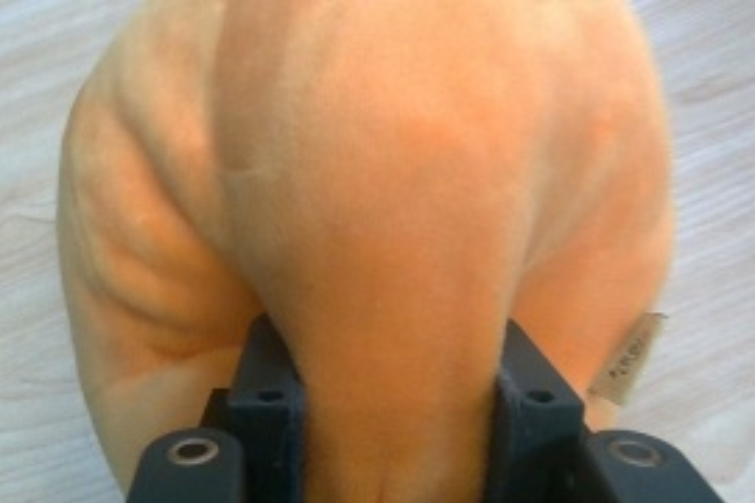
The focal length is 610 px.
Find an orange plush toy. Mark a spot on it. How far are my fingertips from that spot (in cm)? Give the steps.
Where the fingertips would meet: pixel (373, 376), depth ≈ 11.4 cm
Orange plush toy: pixel (387, 210), depth ≈ 8.3 cm
Ahead = object depth - fingertip depth = 8.3 - 11.4 = -3.1 cm
Right of the fingertips ≈ -0.1 cm
Down from the fingertips ≈ -2.5 cm
Straight-line distance = √(ahead² + right² + down²) = √((-3.1)² + (-0.1)² + (-2.5)²) = 4.0 cm
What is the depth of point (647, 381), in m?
0.165
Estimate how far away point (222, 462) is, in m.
0.071
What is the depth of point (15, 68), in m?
0.239
